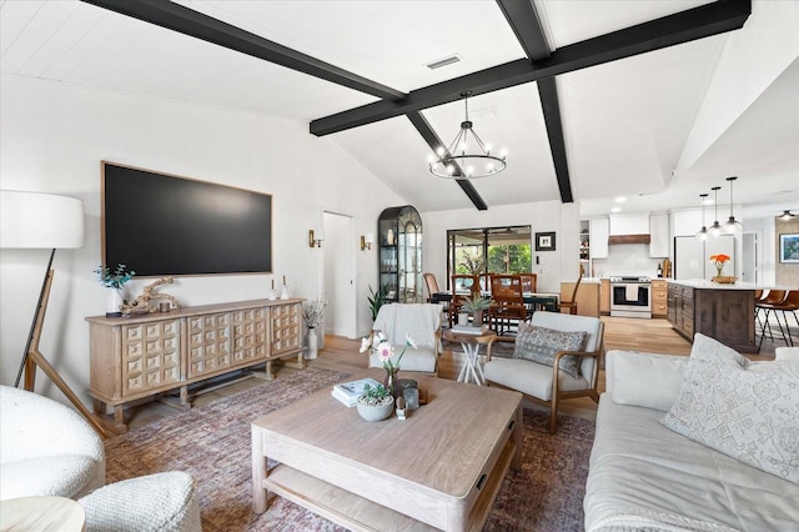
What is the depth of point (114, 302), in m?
2.83
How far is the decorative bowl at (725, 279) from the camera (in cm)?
530.5
